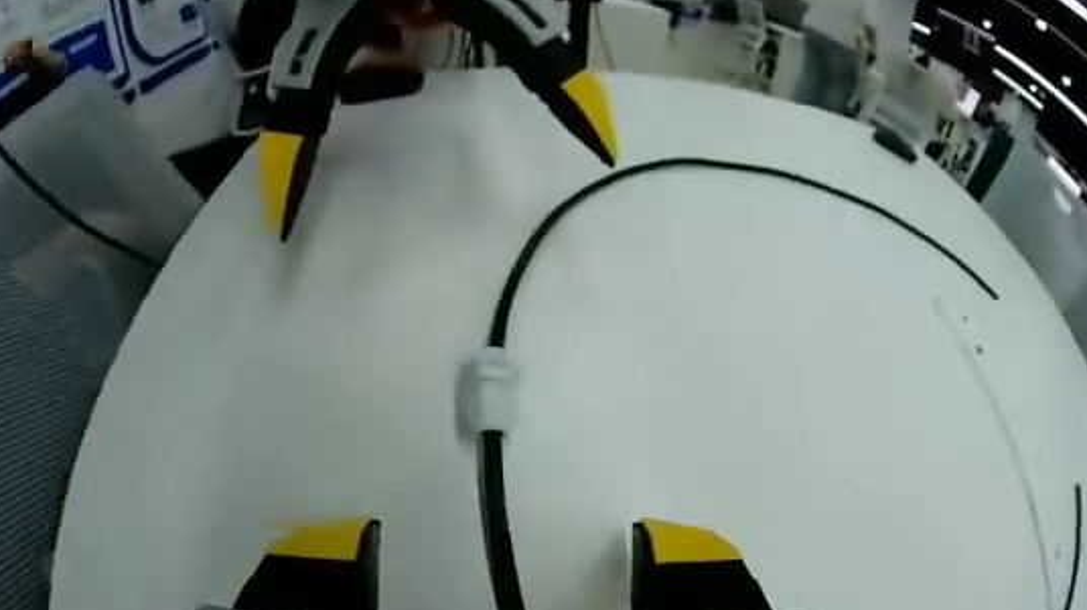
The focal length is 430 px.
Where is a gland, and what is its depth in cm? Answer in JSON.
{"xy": [489, 392], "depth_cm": 14.8}
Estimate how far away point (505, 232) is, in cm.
24.1
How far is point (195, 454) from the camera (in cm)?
14.2
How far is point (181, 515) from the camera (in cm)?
12.3
